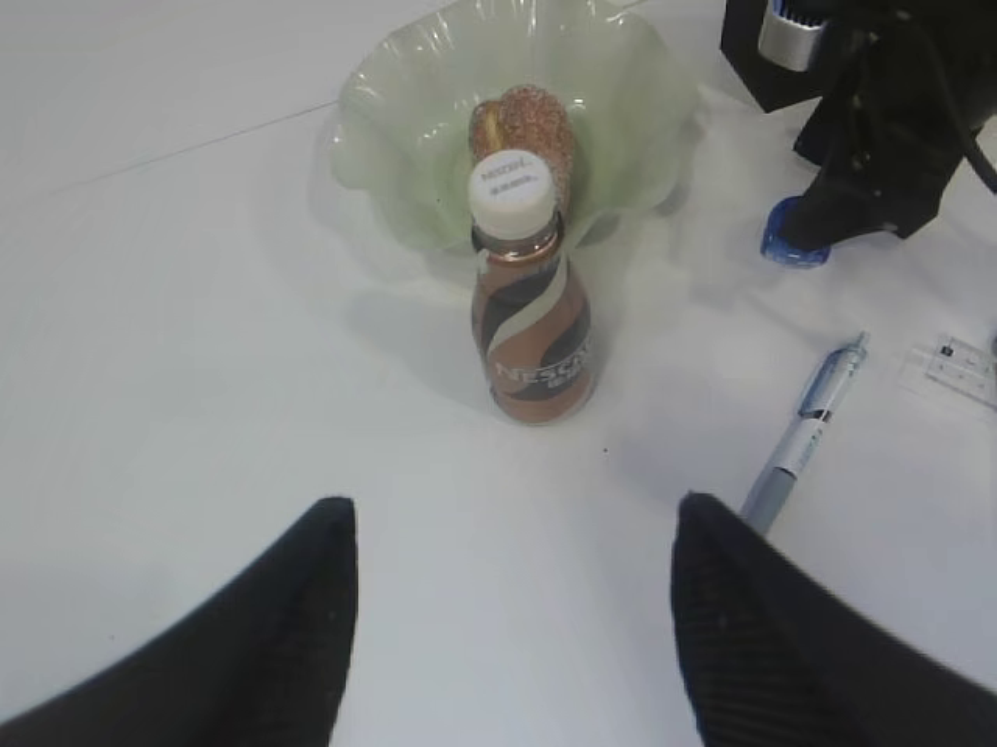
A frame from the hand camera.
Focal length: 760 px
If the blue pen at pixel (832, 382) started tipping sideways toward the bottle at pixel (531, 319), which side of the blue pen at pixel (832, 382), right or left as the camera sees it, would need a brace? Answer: Left
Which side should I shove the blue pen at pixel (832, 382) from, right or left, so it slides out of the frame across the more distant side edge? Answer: Right
